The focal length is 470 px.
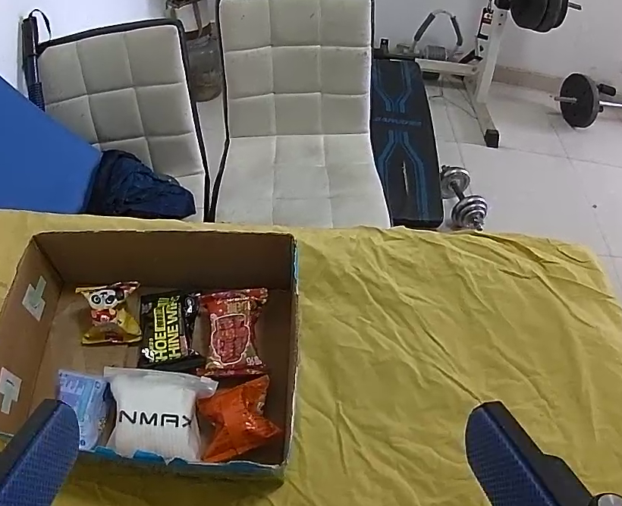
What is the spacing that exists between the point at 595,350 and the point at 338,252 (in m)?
0.384

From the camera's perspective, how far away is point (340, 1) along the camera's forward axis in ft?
3.350

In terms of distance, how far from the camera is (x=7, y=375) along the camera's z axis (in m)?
0.443

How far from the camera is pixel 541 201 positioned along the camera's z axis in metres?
1.754

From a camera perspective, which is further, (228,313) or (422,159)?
(422,159)

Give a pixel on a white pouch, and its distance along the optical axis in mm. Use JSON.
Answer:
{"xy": [153, 420], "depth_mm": 431}

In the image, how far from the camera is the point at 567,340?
55.5 centimetres

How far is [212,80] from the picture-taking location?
2.046 metres

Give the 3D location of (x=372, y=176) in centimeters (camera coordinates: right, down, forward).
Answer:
(15.6, -19.4, 118.0)

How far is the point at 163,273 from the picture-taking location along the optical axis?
1.856 ft

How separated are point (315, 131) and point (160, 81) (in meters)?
0.454

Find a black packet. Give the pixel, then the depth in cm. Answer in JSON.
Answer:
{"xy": [168, 337], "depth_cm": 53.0}

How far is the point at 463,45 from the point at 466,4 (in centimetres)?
22.6

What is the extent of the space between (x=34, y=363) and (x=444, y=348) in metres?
0.513

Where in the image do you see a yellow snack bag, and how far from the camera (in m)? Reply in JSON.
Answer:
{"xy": [109, 314], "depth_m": 0.512}

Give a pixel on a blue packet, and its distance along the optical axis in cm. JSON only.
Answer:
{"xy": [85, 397], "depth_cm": 45.6}

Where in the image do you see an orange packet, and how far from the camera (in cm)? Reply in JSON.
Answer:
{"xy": [237, 420], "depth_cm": 44.1}

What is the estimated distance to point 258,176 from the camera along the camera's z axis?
1178mm

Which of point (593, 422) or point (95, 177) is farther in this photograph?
point (95, 177)

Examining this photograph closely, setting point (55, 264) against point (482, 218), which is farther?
point (482, 218)

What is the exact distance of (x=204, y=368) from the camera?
0.512 metres

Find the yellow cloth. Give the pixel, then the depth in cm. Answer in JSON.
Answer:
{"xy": [388, 477], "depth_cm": 46.2}

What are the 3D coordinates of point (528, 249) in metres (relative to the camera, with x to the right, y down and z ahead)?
(0.327, -0.007, 0.653)
